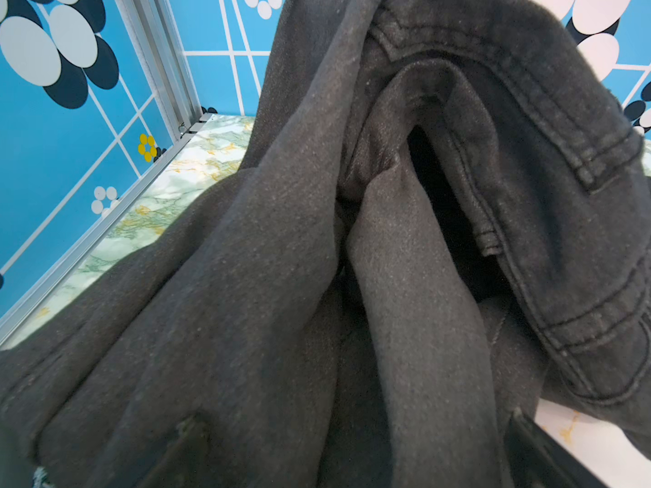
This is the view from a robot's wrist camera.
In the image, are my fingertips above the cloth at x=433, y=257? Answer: No.
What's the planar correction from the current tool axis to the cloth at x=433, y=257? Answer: You'd move 0.032 metres to the right and 0.035 metres up.
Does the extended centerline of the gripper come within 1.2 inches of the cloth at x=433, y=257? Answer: No.
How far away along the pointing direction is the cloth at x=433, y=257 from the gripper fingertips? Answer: Roughly 0.040 metres ahead of the tips.
